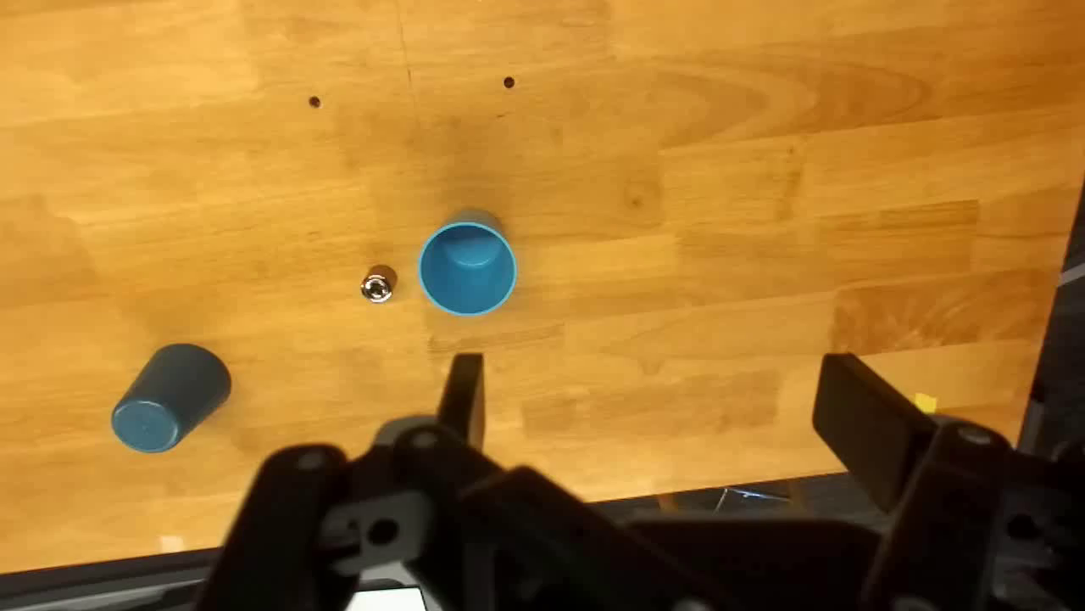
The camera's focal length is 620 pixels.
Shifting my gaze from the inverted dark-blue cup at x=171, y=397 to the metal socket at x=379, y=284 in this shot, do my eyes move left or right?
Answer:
Right
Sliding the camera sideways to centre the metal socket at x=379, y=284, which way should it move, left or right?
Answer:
Left
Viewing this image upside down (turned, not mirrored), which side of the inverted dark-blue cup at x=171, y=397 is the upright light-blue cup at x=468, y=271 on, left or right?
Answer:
Left
